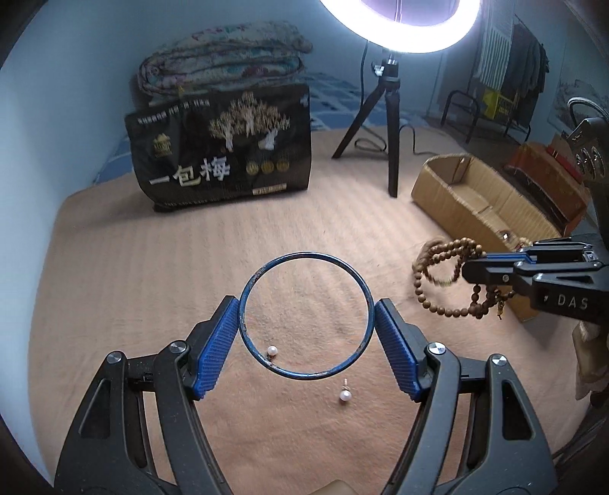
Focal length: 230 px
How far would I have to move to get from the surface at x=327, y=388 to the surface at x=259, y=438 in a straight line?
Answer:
approximately 6.9 centimetres
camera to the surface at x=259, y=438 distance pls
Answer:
approximately 12.8 centimetres
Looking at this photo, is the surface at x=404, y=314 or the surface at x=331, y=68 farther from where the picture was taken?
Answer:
the surface at x=331, y=68
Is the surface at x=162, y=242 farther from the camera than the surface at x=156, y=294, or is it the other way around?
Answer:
the surface at x=162, y=242
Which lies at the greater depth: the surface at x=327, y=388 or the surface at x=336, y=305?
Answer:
the surface at x=336, y=305
